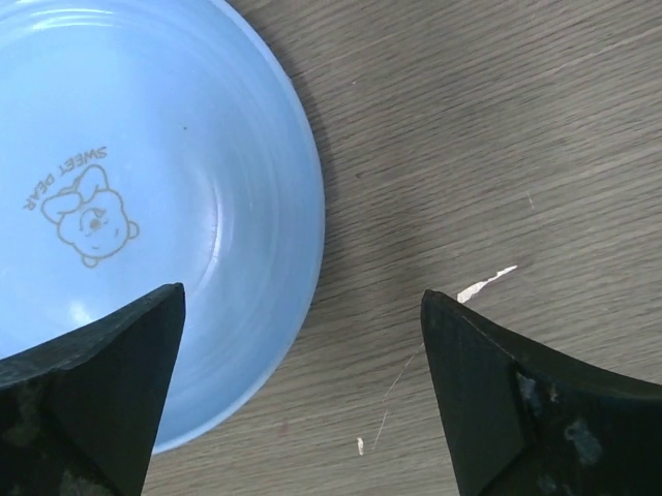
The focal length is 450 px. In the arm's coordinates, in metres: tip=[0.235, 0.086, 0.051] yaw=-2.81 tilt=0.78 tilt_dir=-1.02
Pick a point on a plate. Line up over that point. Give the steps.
Plate: at (94, 169)
Going straight down, the gripper lands at: (310, 289)
Gap right in the image ≈ -0.102 m
Gap up in the image ≈ 0.045 m
Image right, in the arm's axes = (cos(yaw), sin(yaw)) = (cos(-2.81), sin(-2.81)) = (-0.946, -0.326)
Image up, in the arm's axes = (-sin(yaw), cos(yaw)) = (0.326, -0.946)
Move = gap right × image right + gap up × image up = -0.102 × (-0.946, -0.326) + 0.045 × (0.326, -0.946) = (0.111, -0.009) m
Goal = tip + move = (0.235, 0.086) + (0.111, -0.009) = (0.346, 0.077) m
Length of the move = √(0.111² + (-0.009)²) = 0.111 m
Lined up before moving (within 0.02 m)? 0.111 ≥ 0.02, so no
